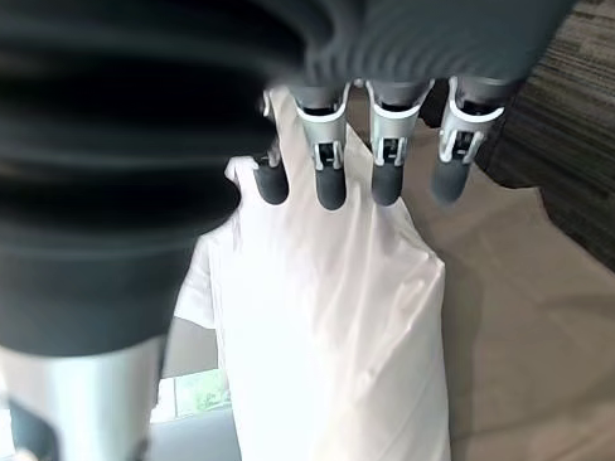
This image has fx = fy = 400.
**Find the depth of pixel (116,179). (in mm) Reply in plain English.**
Pixel (116,179) sits about 64 millimeters away.

**Depth estimate for pixel (382,17), please. (in mm) Reply in plain English.**
I'd estimate 71 millimeters.

**Depth estimate for pixel (29,335), please. (in mm) Reply in plain English.**
72 millimeters, roughly.

